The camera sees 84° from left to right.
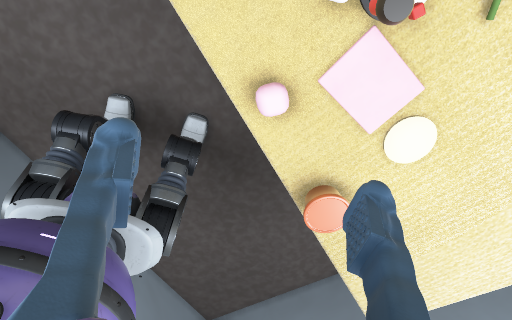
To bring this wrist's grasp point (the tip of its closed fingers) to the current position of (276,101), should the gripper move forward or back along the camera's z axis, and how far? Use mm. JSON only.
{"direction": "forward", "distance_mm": 328}

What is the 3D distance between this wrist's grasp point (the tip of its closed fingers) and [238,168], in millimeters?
1305

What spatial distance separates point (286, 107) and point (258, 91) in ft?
0.18

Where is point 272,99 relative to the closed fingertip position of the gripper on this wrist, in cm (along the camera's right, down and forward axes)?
(2.9, -10.6, 32.6)

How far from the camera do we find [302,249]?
1.72 metres

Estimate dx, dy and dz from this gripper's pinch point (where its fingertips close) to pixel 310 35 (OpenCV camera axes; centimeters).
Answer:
(9.0, -20.8, 32.2)

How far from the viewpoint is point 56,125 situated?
2.907 ft

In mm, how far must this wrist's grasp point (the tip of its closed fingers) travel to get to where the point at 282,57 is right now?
384

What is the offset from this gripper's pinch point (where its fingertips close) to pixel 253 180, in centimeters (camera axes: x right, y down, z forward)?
(-1.1, 9.9, 133.8)

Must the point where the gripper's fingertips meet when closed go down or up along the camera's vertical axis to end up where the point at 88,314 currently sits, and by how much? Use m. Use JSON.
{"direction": "down", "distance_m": 0.024}

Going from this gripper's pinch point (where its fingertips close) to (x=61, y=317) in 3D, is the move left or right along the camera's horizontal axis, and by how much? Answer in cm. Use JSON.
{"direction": "left", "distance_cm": 3.4}

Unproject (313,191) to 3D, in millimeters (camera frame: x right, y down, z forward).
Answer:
(119, 65, 589)

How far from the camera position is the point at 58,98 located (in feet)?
4.10

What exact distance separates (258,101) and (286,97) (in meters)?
0.05

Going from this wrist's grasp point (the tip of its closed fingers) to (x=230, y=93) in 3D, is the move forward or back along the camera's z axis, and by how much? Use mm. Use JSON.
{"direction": "forward", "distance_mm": 367}

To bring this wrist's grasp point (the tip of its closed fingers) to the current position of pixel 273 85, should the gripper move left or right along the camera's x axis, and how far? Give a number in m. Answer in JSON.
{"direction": "right", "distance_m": 0.031}

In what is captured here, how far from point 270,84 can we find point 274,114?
5.0cm

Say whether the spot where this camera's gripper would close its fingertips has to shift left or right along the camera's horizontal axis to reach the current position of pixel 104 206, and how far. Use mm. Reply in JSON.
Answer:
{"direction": "left", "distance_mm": 41}

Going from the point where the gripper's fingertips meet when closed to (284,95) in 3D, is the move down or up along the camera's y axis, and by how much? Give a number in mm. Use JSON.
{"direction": "up", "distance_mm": 113}

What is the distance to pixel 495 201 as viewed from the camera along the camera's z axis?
627 mm
